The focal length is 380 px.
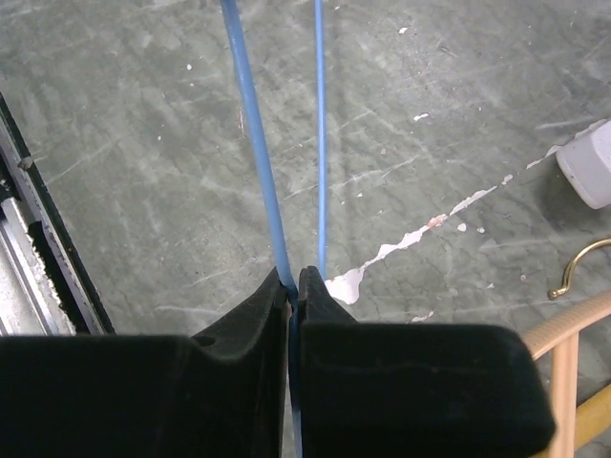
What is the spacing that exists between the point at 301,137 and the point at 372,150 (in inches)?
1.53

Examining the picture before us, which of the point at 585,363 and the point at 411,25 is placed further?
the point at 411,25

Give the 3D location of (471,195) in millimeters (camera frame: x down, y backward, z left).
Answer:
(-15, -182, -77)

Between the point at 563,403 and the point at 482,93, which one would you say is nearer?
the point at 563,403

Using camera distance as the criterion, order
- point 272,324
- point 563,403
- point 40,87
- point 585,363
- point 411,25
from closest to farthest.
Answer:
point 272,324, point 563,403, point 585,363, point 411,25, point 40,87

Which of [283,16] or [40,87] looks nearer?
[283,16]

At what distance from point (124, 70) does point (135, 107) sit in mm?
25

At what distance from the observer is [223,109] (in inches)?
8.31

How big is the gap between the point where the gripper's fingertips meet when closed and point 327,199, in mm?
57

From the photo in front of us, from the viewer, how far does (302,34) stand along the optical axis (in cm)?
20.4

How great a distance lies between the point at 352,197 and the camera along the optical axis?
0.636 feet

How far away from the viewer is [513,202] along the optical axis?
0.585ft

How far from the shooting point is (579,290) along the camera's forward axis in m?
0.171

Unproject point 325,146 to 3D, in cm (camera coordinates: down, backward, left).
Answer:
(-4.2, -19.6, -0.6)

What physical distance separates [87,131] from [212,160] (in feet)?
0.286

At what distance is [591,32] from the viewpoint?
0.175m

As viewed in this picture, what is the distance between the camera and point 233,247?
205 mm

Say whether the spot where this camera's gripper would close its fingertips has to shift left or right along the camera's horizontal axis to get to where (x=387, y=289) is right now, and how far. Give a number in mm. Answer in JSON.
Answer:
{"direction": "right", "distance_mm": 40}

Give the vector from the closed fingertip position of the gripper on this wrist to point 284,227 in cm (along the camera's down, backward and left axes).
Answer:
(-1.6, -5.1, 1.2)

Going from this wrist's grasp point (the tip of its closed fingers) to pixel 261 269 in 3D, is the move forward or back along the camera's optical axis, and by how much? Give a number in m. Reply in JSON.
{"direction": "forward", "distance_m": 0.052}

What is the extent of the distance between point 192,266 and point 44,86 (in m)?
0.156

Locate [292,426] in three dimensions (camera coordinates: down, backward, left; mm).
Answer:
(35, -66, 4)

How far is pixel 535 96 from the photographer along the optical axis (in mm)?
179

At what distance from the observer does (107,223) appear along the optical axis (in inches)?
8.76

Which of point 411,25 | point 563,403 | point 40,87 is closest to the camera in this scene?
point 563,403

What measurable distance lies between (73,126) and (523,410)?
0.272 m

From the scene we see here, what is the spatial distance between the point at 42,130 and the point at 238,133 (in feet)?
0.438
